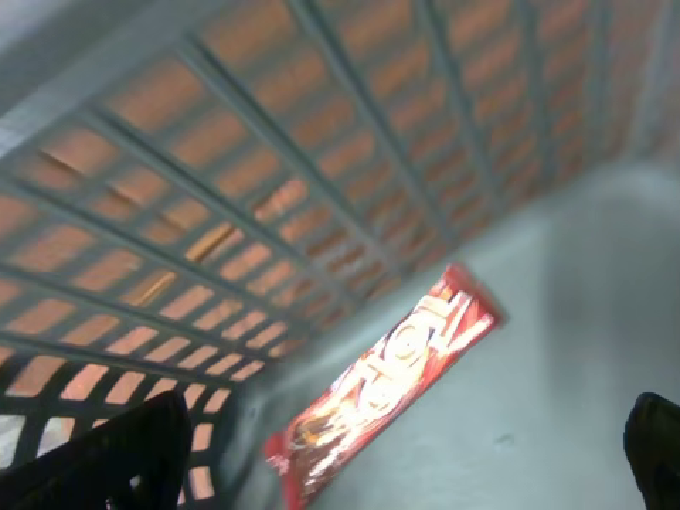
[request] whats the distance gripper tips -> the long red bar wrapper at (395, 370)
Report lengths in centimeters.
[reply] around 21.0 centimeters
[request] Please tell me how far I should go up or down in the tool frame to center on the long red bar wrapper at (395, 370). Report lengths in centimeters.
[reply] down by 12.7 centimeters
